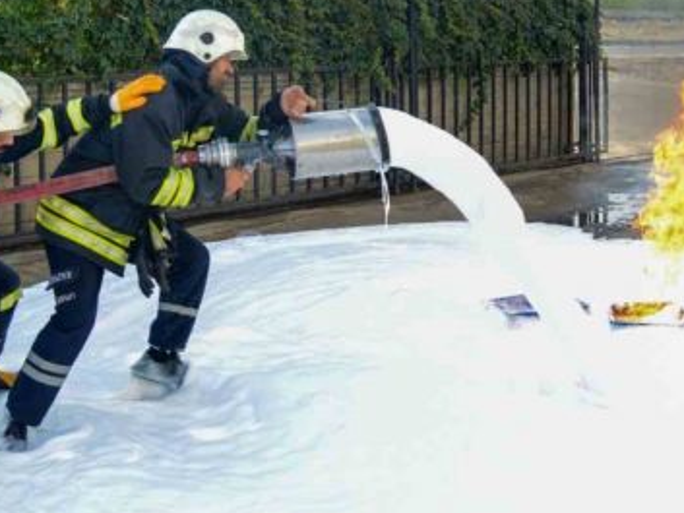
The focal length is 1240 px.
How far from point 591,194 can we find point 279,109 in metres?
7.07

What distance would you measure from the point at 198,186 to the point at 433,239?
4.23 m

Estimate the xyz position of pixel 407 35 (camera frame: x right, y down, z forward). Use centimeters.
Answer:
(65, -217, 1214)

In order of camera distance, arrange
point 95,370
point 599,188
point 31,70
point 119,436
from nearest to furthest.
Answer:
point 119,436 → point 95,370 → point 31,70 → point 599,188

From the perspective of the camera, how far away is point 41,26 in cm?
948

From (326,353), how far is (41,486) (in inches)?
70.8

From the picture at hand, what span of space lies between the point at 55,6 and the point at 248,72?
1751mm

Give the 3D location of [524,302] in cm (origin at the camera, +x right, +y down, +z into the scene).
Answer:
(94, 24, 636)

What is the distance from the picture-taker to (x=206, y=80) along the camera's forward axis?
5106 millimetres

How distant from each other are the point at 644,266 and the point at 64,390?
162 inches

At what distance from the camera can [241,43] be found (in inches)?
204

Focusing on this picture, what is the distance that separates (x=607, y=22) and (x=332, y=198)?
60.4 metres

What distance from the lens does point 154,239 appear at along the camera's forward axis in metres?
5.03

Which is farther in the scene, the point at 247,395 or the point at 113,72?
the point at 113,72

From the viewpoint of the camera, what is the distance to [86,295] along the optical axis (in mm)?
4848

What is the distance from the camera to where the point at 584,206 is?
11.1 meters

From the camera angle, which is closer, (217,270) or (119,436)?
(119,436)

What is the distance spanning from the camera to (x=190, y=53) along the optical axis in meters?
5.04

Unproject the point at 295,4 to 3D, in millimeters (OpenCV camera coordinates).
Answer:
(-412, -2238, 11049)

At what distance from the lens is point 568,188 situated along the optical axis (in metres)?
12.2

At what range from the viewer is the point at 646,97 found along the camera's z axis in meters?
24.2

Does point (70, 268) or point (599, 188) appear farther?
point (599, 188)

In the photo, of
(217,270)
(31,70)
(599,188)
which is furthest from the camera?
(599,188)
